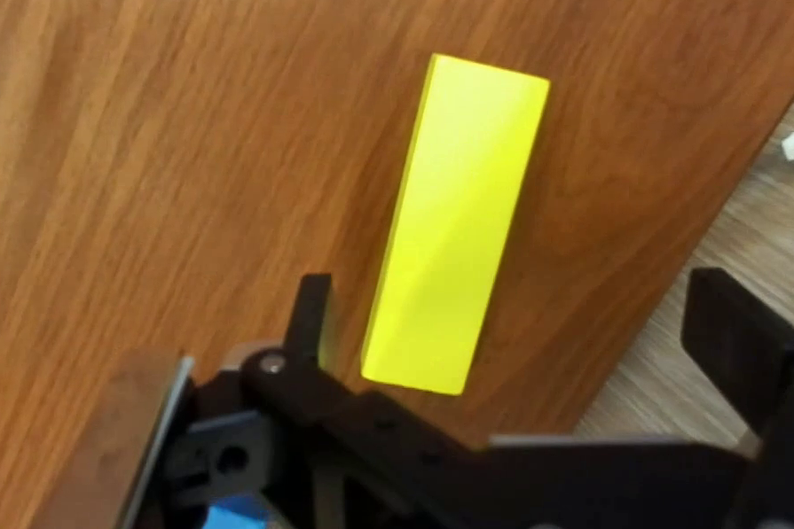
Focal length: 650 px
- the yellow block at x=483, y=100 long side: 9 cm
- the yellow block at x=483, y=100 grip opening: 3 cm
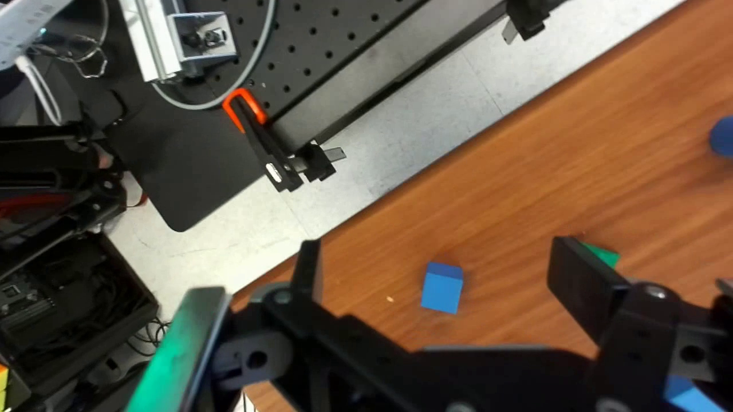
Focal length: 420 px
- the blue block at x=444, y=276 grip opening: 3 cm
